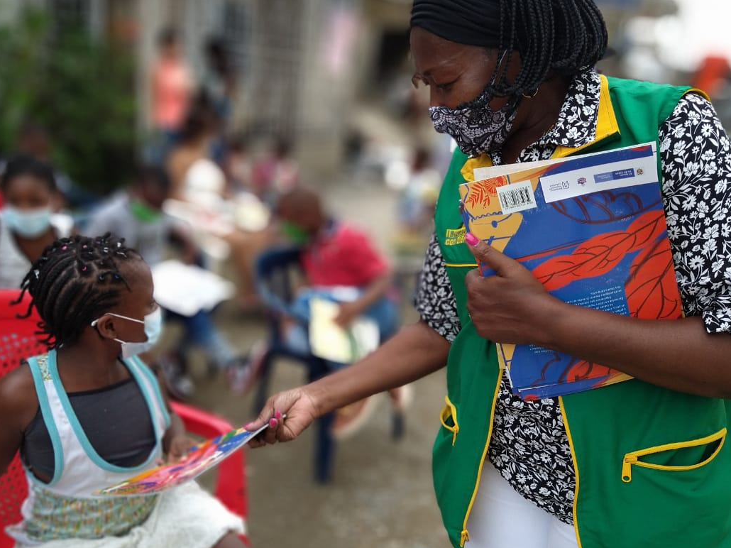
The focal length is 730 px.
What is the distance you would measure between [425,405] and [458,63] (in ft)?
10.9

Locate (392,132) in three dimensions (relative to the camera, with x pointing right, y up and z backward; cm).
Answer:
(59, 311, -1616)

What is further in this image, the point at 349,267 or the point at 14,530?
the point at 349,267

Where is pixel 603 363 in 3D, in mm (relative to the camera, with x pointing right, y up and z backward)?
(375, -142, -1161)

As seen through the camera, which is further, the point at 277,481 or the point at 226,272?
the point at 226,272

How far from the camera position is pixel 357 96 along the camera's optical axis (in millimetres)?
16936

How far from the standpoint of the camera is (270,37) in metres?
11.3

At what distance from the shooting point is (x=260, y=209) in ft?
21.3

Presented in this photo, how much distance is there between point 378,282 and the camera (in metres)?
3.77

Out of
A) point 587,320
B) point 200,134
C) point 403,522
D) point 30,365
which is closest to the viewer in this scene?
point 587,320

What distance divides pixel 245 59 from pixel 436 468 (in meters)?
10.1

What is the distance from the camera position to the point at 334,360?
3354mm

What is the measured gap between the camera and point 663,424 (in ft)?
3.99

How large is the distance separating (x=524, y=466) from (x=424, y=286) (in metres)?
0.41

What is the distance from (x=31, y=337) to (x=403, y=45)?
1857 centimetres

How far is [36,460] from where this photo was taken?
63.1 inches

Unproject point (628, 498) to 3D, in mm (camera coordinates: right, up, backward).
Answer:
(444, -380, -1241)

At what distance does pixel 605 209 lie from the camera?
119 centimetres

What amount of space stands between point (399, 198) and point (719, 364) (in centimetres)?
604

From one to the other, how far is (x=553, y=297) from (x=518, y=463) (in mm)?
364

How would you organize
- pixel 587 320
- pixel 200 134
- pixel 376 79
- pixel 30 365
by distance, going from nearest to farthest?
1. pixel 587 320
2. pixel 30 365
3. pixel 200 134
4. pixel 376 79

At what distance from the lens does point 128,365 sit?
181 centimetres

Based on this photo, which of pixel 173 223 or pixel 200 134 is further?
pixel 200 134
